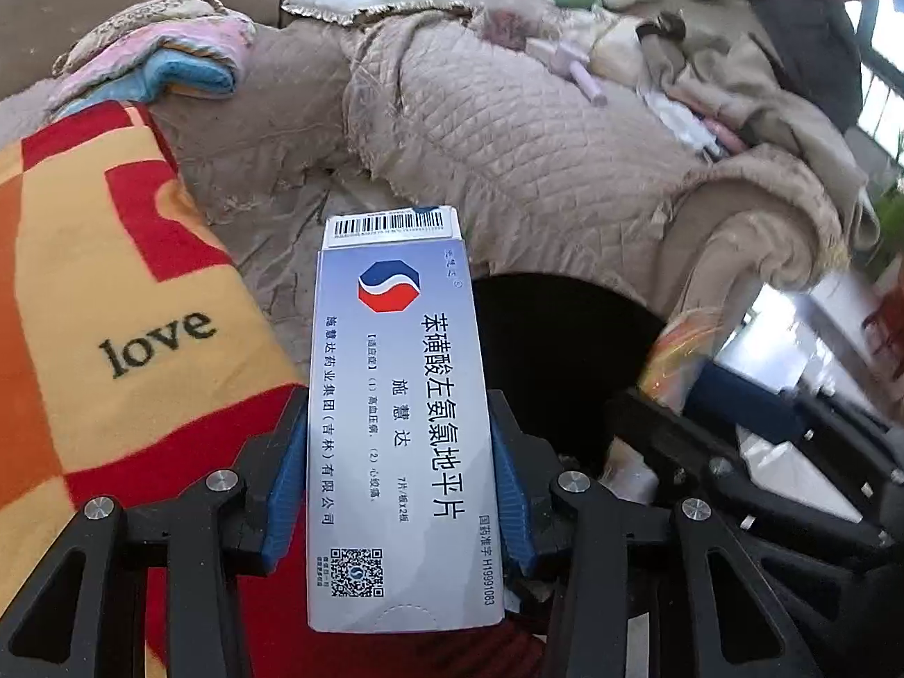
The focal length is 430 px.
| sensor-to-bin at (562,346) distance | 25.7 cm. |
| estimated 3D distance, the bin at (562,346) to the pale blue medicine box at (399,401) | 18.5 cm. |
| width of the pale blue medicine box at (399,401) in scene | 4.5 cm. |
| depth to the pale blue medicine box at (399,401) | 10.5 cm. |
